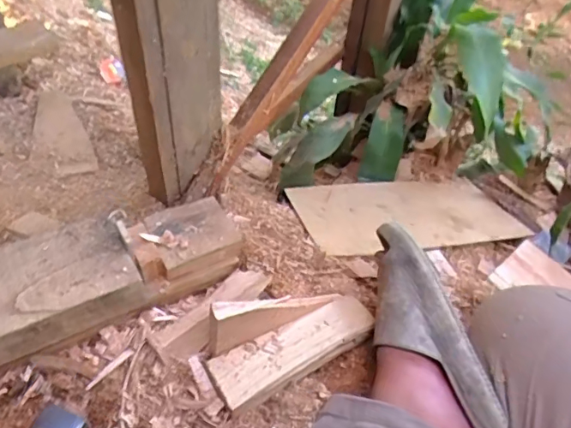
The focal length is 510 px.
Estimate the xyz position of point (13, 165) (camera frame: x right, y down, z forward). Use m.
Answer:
(-0.475, -0.084, 0.887)

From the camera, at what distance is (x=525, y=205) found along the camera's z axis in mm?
967

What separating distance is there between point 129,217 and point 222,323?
0.26 meters

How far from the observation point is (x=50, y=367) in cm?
58.6

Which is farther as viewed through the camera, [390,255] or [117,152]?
[117,152]

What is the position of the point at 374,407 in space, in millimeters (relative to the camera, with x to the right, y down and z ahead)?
(95, 207, 545)

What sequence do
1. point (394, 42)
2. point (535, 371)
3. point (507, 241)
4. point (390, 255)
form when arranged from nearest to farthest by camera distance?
point (535, 371), point (390, 255), point (507, 241), point (394, 42)

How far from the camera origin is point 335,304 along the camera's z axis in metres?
0.66

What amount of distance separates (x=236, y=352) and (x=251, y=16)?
2474mm

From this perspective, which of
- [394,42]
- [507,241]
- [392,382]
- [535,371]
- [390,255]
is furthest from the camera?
[394,42]

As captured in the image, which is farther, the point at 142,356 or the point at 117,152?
the point at 117,152

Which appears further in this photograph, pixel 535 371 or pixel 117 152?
pixel 117 152

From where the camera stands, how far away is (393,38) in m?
1.08

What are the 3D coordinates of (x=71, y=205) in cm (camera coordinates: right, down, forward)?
(-33.8, -1.4, 80.3)

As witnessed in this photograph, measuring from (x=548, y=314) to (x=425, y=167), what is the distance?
540 mm

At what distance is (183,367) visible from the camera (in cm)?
59.5

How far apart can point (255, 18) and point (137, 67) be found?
2.34 metres

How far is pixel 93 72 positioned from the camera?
1.24m

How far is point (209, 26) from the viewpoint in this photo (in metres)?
0.61

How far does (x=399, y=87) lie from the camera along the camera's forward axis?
1.00 m

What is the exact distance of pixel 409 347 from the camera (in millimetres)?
578

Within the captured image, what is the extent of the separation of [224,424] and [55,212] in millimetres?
438

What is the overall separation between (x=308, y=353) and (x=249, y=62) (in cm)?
190.0
